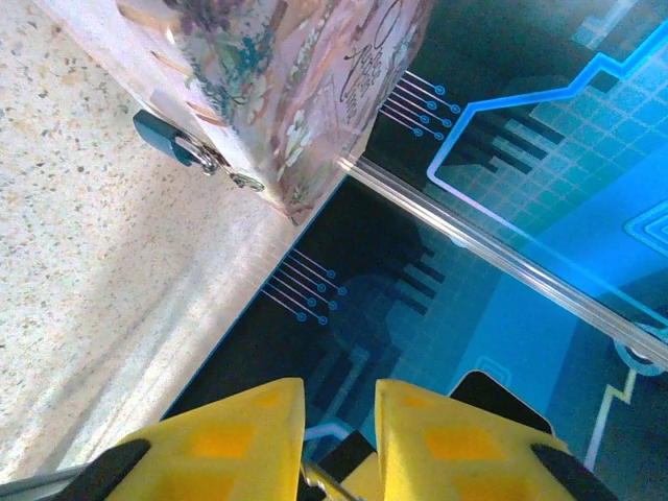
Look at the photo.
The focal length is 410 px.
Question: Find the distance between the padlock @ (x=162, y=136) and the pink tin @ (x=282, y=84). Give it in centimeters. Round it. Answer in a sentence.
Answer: In the real scene, the padlock @ (x=162, y=136) and the pink tin @ (x=282, y=84) are separated by 8 cm, point to point.

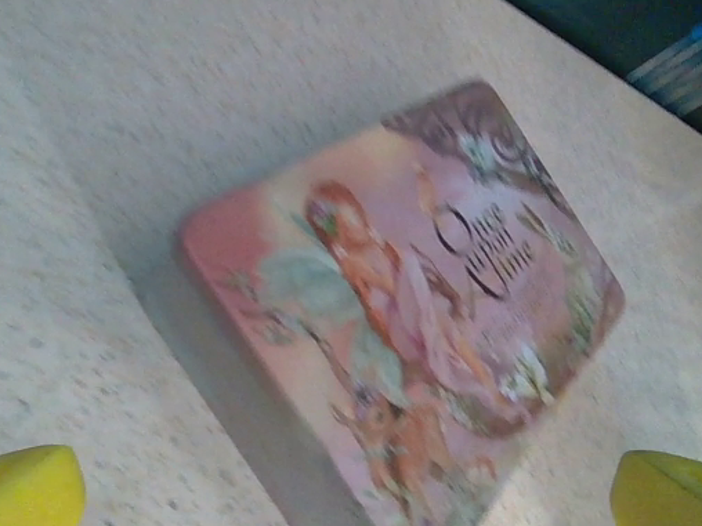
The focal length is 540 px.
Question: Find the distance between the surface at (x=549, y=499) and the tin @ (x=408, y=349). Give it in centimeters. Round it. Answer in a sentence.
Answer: In the real scene, the surface at (x=549, y=499) and the tin @ (x=408, y=349) are separated by 22 cm, point to point.

